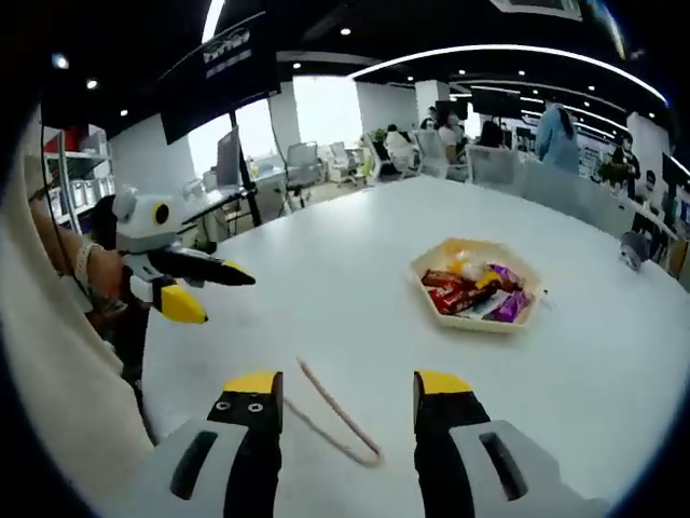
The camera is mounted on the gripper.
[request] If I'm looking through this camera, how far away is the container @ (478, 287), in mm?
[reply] 271
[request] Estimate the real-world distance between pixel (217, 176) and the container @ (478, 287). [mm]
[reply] 1093
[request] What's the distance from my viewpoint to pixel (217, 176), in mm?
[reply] 878
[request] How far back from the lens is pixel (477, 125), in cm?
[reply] 449.8
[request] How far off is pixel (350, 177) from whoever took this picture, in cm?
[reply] 434.2
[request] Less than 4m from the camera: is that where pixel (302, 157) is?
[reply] Yep.
